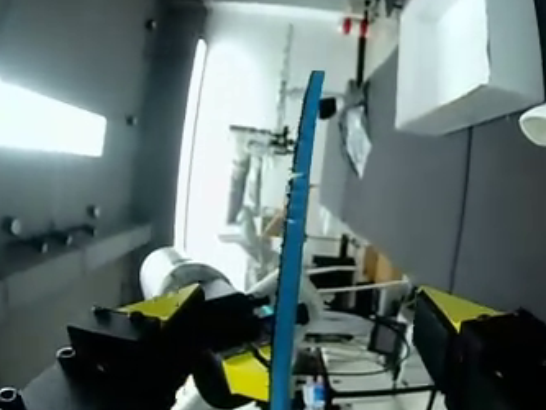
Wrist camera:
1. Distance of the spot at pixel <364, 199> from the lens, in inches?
53.6 inches
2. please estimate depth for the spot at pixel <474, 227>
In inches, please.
20.9 inches
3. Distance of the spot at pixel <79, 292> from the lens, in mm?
3569 millimetres
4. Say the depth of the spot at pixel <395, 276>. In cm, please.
246.8 centimetres
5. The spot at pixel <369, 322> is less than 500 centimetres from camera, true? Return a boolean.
true
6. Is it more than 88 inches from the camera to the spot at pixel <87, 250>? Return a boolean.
true
